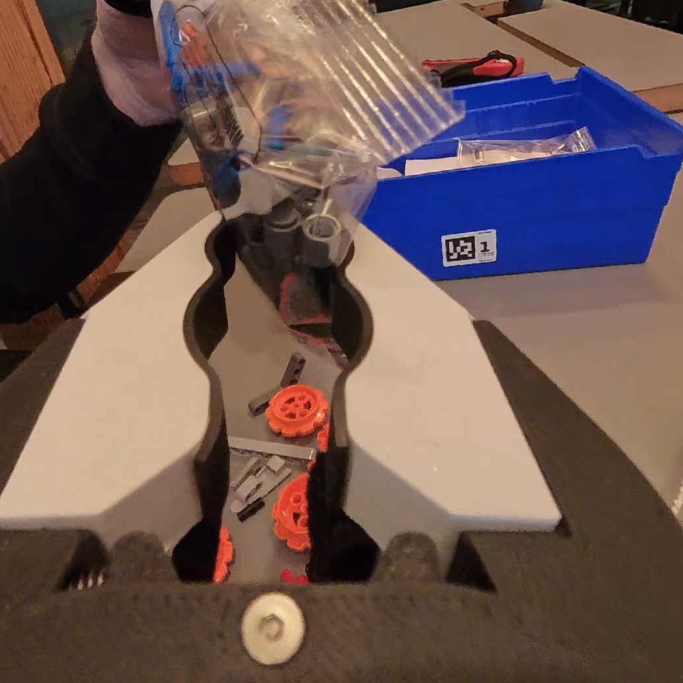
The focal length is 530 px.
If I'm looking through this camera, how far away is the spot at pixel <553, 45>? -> The estimated depth of the spot at pixel <553, 45> from the camera is 34.1 inches.
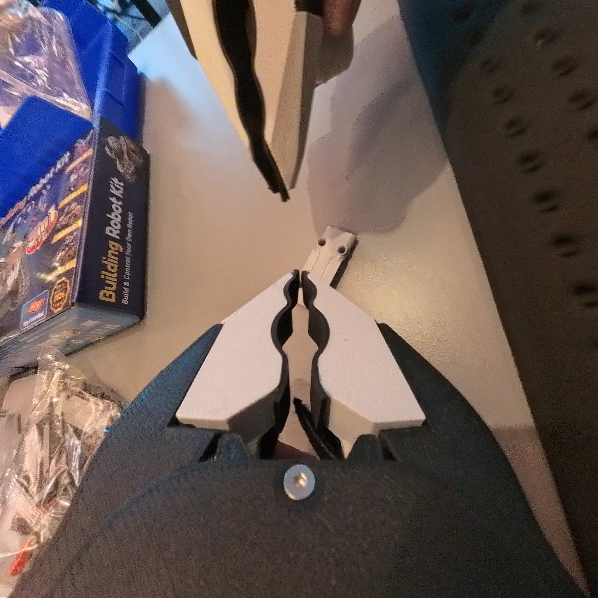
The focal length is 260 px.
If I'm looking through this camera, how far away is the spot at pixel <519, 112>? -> The estimated depth of the spot at pixel <519, 112> from the camera is 5.0 inches.
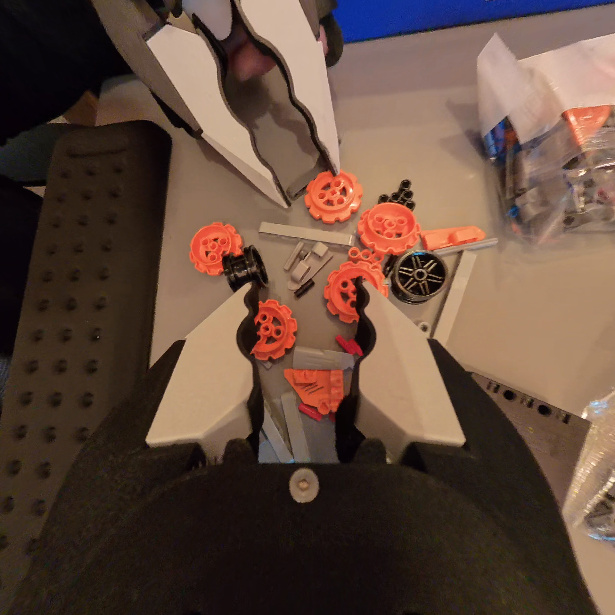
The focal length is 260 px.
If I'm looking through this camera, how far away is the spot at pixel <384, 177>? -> The estimated depth of the spot at pixel <384, 177> from the camera is 7.4 inches.
